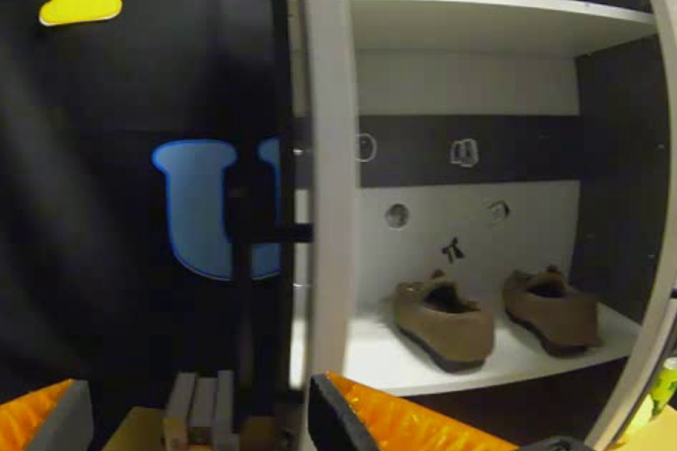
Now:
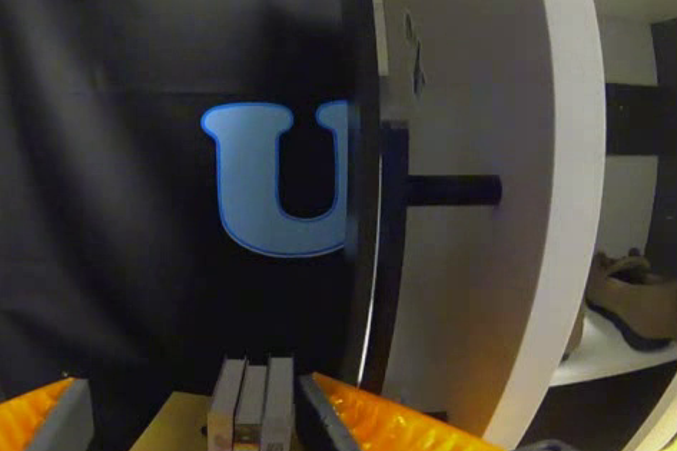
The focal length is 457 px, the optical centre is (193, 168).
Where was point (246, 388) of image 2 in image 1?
[198, 397]
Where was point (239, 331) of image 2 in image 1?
[185, 348]
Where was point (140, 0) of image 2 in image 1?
[97, 41]
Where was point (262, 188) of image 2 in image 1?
[208, 218]
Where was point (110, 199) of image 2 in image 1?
[67, 228]
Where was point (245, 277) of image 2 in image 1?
[191, 299]
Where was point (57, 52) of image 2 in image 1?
[19, 89]
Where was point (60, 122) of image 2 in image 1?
[21, 155]
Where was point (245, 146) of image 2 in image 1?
[192, 180]
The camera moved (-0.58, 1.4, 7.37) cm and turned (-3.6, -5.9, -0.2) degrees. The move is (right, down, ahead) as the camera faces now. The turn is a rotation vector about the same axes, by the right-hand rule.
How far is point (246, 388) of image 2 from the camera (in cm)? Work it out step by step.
In image 1: (198, 397)
Lens distortion: too large to triangulate
Depth ≈ 55.1 cm
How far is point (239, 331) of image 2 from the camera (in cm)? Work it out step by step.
In image 1: (185, 348)
Lens distortion: too large to triangulate
Depth ≈ 90.1 cm
